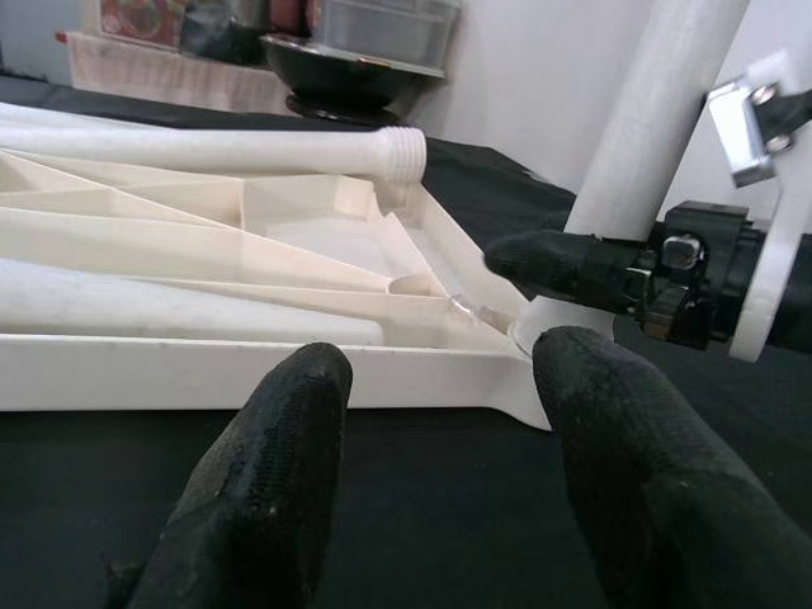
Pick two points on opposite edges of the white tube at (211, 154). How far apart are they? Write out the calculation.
Real size ≈ 28.5 cm
Opposite edges: (55, 154), (425, 154)
Size in pixels = 425 - 55 = 370 px
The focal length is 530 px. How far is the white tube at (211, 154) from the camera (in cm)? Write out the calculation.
Depth = focal length * real size / size in pixels = 530 * 28.5 / 370 = 40.8 cm
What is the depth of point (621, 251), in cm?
22.6
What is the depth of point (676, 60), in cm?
21.7
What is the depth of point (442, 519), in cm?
21.4
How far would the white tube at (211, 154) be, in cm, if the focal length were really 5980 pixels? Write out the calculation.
Depth = focal length * real size / size in pixels = 5980 * 28.5 / 370 = 460.6 cm
